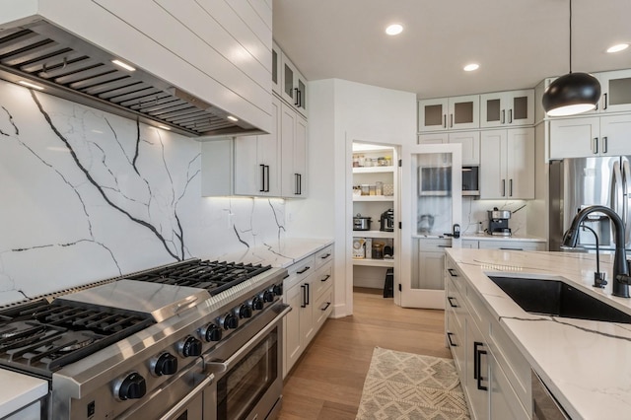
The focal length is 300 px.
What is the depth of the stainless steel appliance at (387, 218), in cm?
461.7
